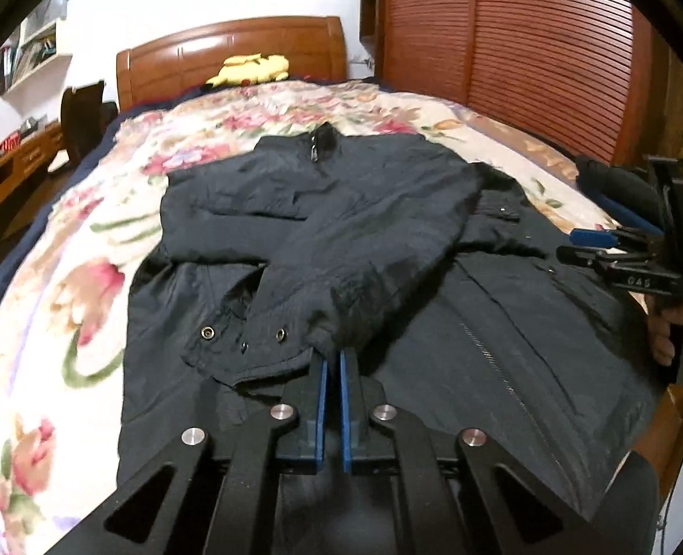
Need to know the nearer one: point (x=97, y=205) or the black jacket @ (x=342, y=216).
The black jacket @ (x=342, y=216)
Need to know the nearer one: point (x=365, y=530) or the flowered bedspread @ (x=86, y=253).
Point (x=365, y=530)
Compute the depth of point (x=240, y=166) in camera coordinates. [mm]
397 mm
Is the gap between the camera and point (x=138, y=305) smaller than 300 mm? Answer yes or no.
Yes
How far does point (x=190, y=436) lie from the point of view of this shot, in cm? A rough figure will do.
6 cm
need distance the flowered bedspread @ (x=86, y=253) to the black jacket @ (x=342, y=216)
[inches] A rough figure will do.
14 in
